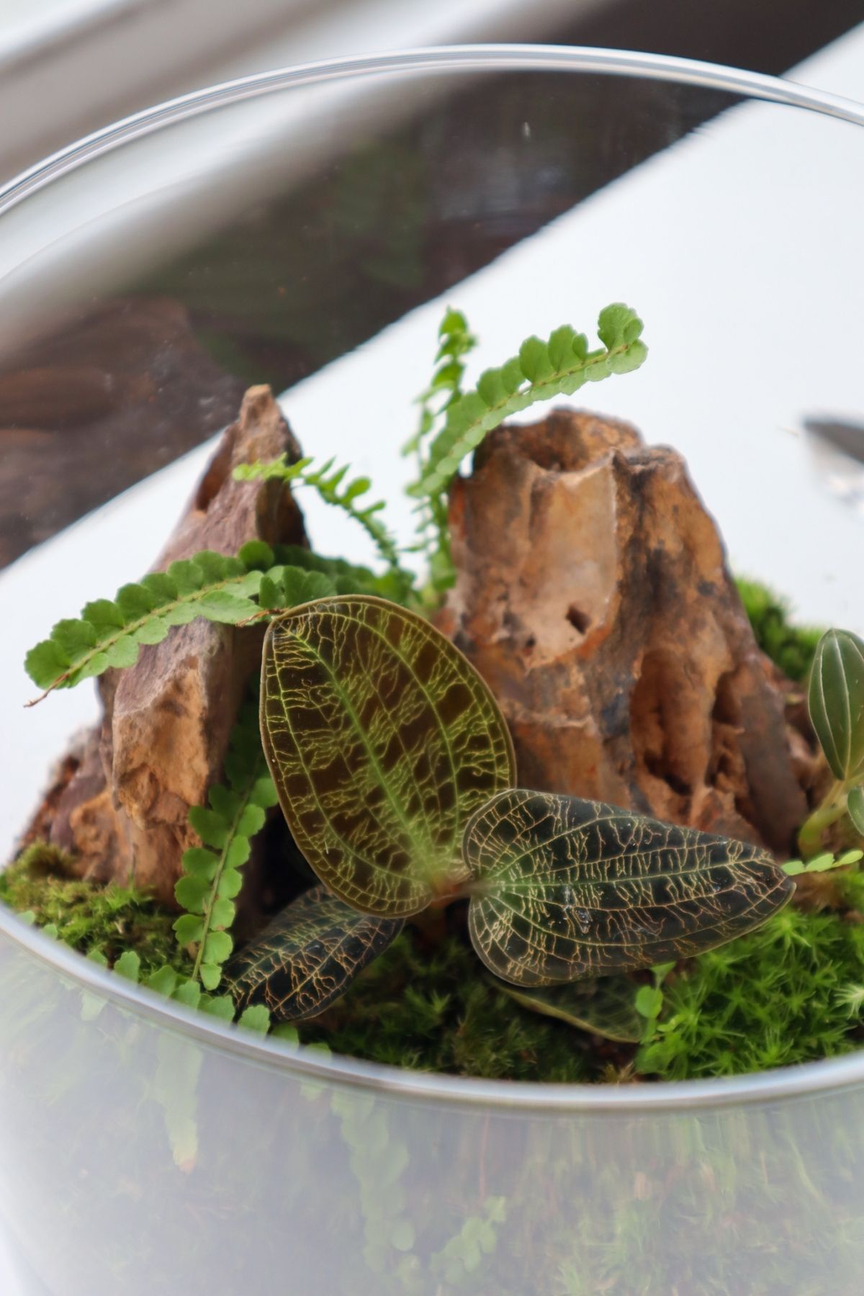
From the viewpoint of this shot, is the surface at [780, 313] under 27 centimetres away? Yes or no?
No.
